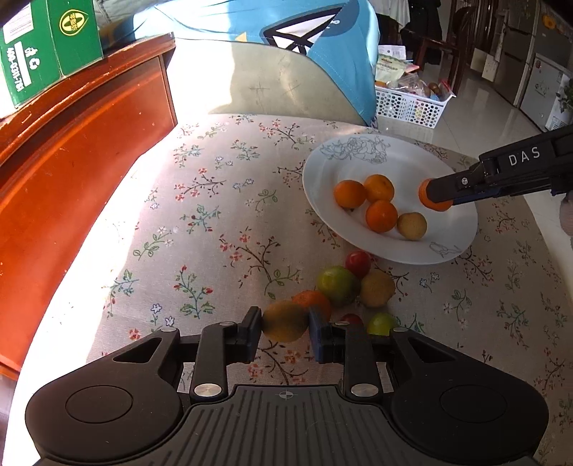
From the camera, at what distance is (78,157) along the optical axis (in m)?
0.217

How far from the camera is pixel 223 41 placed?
0.292m

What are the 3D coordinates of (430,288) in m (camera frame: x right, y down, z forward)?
(0.126, 0.037, 0.211)

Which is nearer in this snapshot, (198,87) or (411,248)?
(411,248)

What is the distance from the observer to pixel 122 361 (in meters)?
0.064

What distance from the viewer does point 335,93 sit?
1.085ft

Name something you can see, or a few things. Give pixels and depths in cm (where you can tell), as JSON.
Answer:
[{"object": "red wooden cabinet", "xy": [72, 161], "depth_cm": 21.0}, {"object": "yellow fruit", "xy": [411, 225], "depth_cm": 22.2}, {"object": "orange", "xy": [315, 301]}, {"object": "green box", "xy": [43, 47]}, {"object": "white plate", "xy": [447, 218], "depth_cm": 25.2}, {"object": "yellow-brown fruit", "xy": [284, 321], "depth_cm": 13.5}]

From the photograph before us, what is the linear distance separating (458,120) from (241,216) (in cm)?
166.5

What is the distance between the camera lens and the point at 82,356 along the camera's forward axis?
6.61 inches

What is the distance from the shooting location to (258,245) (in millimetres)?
238

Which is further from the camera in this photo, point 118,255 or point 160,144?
point 160,144

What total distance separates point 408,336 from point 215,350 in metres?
0.070

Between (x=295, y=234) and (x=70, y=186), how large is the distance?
0.835 feet

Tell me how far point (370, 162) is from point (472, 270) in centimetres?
17.5

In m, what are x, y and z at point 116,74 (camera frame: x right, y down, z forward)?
(-0.200, -0.202, 0.215)

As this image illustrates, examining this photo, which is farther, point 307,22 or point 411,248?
point 307,22

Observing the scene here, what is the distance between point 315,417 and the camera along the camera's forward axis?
0.050 m

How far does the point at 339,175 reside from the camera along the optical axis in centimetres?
28.8
